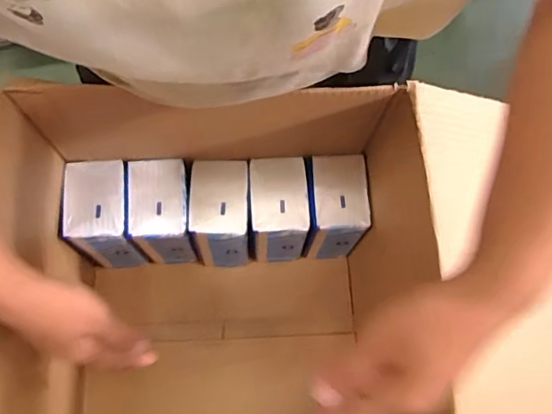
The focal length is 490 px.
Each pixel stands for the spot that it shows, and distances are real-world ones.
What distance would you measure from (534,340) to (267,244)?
29.1 cm

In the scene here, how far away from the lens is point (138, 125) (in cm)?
50.5

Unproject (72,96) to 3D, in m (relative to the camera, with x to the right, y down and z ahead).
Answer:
(-0.183, -0.099, 0.441)

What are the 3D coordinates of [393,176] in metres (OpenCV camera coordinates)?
(0.113, -0.029, 0.475)

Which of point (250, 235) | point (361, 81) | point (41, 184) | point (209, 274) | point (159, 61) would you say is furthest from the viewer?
point (209, 274)

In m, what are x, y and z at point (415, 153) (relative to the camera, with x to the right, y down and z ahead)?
(0.119, -0.045, 0.418)

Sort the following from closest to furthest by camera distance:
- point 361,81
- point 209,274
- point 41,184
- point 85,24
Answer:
point 85,24, point 361,81, point 41,184, point 209,274

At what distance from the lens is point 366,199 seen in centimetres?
55.2

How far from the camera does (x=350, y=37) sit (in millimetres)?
235

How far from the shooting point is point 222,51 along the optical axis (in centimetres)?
22.3

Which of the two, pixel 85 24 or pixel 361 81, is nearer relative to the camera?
pixel 85 24

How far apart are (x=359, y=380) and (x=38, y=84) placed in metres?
0.353

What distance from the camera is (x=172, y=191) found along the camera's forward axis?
544 mm

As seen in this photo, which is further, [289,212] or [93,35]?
[289,212]

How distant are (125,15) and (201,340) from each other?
50.2cm

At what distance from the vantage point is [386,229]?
50.1cm

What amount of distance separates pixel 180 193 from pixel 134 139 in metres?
0.076

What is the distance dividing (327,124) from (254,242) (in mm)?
159

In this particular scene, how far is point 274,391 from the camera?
0.595 meters

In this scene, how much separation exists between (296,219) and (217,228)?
87mm

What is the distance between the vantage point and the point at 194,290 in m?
0.650

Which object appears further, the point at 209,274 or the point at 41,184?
the point at 209,274

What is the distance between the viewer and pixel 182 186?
0.548 metres
